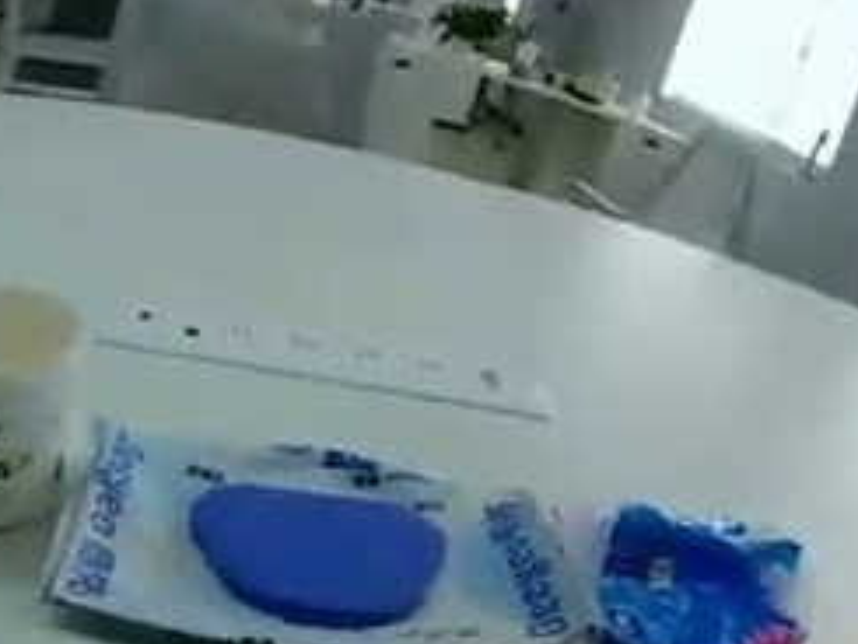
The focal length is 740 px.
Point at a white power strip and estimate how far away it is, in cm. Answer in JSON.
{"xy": [292, 351], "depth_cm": 45.4}
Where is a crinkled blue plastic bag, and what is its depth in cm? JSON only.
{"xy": [695, 593], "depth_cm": 35.0}
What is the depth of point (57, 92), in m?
2.144
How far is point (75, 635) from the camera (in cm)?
24.3
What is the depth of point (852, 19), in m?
2.588
